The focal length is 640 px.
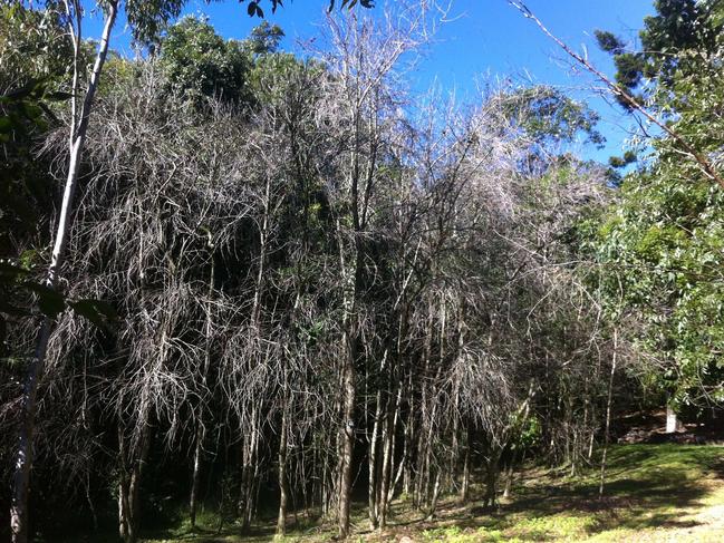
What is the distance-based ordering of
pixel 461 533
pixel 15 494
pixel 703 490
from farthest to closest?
pixel 703 490 → pixel 461 533 → pixel 15 494

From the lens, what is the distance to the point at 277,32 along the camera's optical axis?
18.6 meters

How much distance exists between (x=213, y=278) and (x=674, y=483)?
9363 millimetres

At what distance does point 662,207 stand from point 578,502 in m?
5.28

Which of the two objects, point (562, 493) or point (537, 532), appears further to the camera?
point (562, 493)

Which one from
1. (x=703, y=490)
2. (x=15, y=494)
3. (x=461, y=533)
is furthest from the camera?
(x=703, y=490)

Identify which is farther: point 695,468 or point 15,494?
point 695,468

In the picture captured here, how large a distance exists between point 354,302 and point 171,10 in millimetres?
4528

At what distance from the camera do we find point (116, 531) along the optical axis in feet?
32.3

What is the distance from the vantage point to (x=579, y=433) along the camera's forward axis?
13250 mm

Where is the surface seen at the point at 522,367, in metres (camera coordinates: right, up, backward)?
(2.59, -1.55, -10.33)

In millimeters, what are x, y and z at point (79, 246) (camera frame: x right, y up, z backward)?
(-4052, 352, -9188)

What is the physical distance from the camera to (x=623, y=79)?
6203 mm

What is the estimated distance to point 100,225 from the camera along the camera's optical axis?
876cm

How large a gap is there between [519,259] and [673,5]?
6.03 metres

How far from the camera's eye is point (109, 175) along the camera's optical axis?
9047 mm

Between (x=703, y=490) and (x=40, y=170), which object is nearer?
(x=40, y=170)

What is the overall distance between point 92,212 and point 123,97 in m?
1.79

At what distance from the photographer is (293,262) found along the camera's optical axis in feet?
31.1

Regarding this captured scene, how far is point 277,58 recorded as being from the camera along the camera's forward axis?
41.4ft

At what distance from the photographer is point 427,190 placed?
920 centimetres

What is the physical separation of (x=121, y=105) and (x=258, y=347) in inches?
169

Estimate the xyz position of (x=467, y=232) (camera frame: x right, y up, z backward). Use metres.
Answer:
(1.62, 0.60, -9.80)
